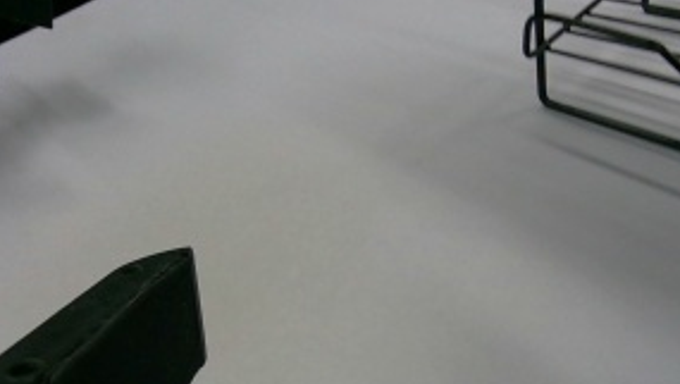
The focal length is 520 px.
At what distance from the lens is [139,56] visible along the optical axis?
0.45 m

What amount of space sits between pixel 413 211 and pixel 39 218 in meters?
0.22

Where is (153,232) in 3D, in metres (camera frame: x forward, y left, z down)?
(0.273, 0.093, 0.021)

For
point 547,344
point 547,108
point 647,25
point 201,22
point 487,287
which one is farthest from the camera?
point 201,22

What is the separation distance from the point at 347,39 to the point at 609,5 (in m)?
0.17

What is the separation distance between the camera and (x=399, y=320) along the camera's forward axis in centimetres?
19.3

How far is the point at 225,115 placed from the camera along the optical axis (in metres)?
0.34

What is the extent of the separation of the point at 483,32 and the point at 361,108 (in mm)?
99

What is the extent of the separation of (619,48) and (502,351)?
0.20m

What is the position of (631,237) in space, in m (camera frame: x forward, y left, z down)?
(0.189, -0.114, 0.017)

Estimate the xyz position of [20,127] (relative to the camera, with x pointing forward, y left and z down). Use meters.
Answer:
(0.404, 0.227, -0.045)

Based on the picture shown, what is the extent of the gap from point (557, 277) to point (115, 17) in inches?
19.14

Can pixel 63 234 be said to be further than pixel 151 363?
Yes

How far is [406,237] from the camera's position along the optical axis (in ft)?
0.73

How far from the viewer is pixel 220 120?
33.7 centimetres

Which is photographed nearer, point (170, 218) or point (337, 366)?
point (337, 366)

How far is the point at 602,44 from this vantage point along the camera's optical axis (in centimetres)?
28.5

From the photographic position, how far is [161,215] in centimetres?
28.2

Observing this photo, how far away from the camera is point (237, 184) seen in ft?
0.93

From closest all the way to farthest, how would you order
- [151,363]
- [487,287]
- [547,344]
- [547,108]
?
[151,363], [547,344], [487,287], [547,108]

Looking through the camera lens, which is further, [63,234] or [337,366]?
[63,234]

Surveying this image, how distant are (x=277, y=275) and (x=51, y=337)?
16.2cm

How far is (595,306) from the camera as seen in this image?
0.17 metres
